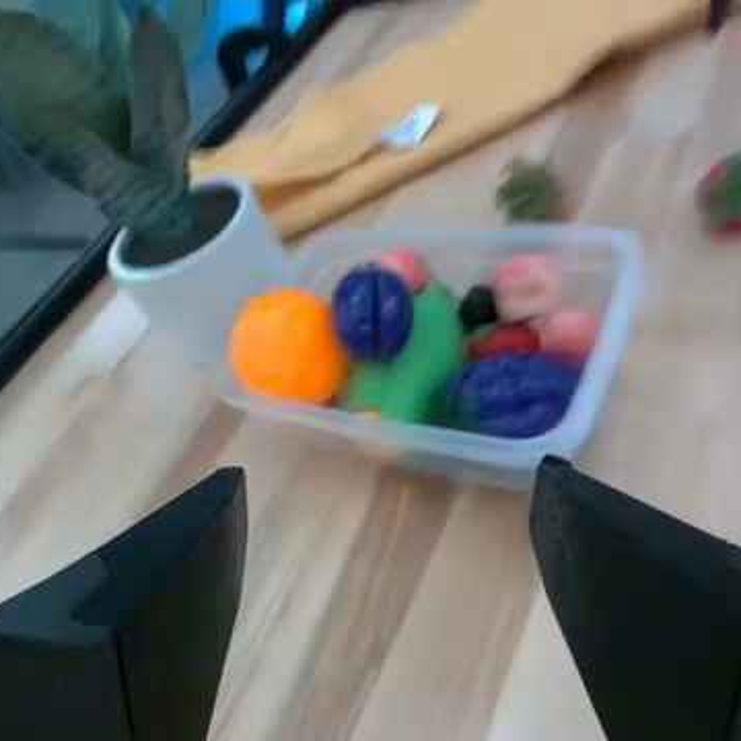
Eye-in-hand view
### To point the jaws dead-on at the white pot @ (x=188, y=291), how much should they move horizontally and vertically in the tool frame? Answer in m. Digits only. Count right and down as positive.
(-0.084, 0.025)

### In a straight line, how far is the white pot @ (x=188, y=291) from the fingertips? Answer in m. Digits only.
0.277

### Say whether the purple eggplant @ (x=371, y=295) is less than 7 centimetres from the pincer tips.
no

